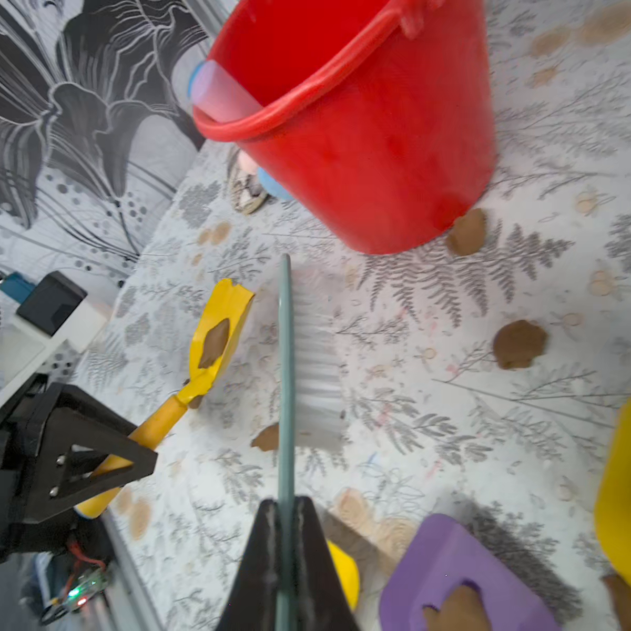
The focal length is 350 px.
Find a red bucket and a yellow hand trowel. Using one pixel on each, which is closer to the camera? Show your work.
Red bucket: at (369, 132), depth ~ 20.9 cm
Yellow hand trowel: at (218, 345), depth ~ 28.6 cm
Comparison: 20.9 < 28.6
Closer: red bucket
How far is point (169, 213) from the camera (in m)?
0.67
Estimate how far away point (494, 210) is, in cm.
28.4
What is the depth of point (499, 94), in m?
0.32
